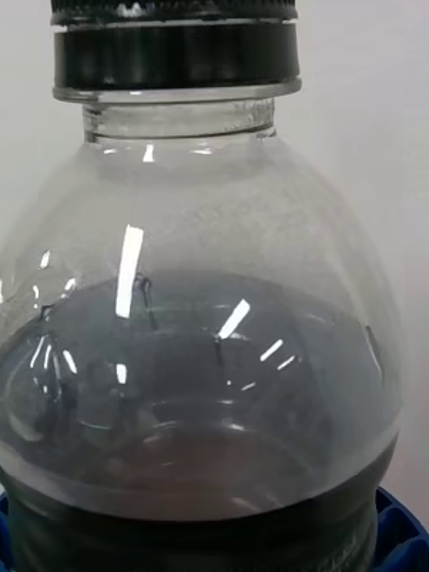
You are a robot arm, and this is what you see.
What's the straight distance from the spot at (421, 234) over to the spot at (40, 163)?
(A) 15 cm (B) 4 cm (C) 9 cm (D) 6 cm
A
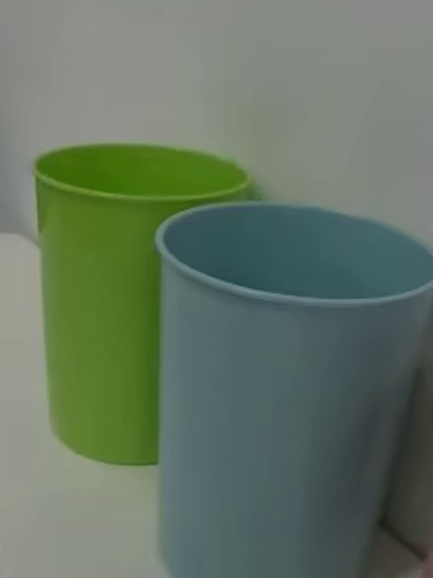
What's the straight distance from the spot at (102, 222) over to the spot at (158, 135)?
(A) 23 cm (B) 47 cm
A
